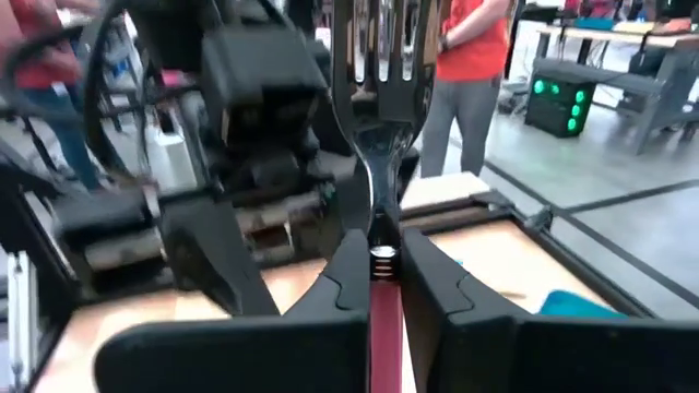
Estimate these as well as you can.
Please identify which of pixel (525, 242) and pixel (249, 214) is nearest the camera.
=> Pixel (249, 214)
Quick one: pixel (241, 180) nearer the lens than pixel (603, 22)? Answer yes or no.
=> Yes
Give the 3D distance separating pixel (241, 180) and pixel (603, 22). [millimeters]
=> 3781 mm
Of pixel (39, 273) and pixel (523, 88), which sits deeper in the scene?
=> Pixel (523, 88)
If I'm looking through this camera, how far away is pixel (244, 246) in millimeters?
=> 156 mm
